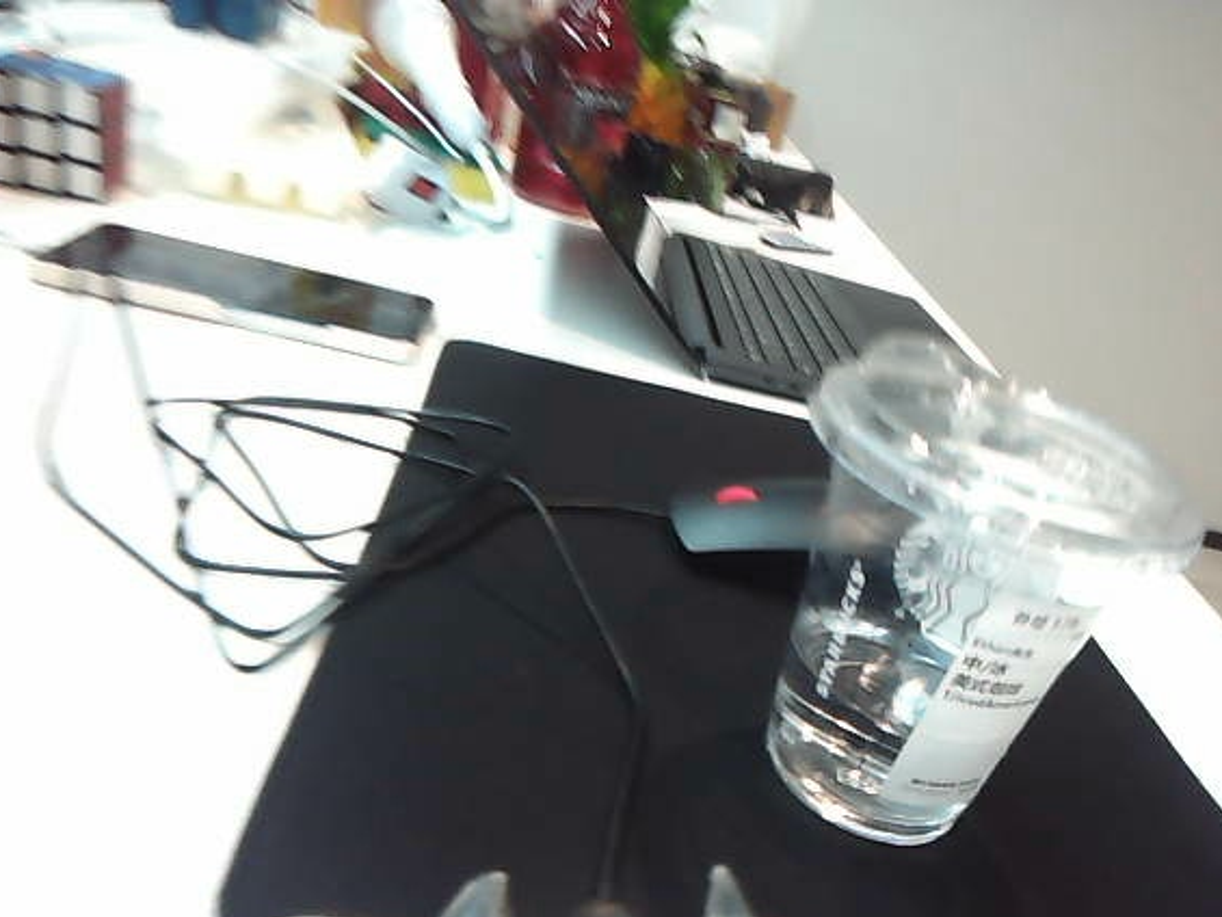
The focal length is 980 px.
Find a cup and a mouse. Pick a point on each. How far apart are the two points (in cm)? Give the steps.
Cup: pixel (954, 630), depth ~ 22.1 cm
Mouse: pixel (738, 515), depth ~ 36.5 cm
Gap across the image ~ 5.1 cm
Depth gap = 36.5 - 22.1 = 14.4 cm
Total distance = sqrt(gap across the image**2 + depth gap**2) = sqrt(5.1**2 + 14.4**2) = 15.3 cm
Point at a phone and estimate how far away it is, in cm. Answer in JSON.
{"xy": [232, 286], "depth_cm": 45.2}
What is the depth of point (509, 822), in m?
0.230
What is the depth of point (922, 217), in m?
2.010
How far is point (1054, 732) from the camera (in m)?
0.329
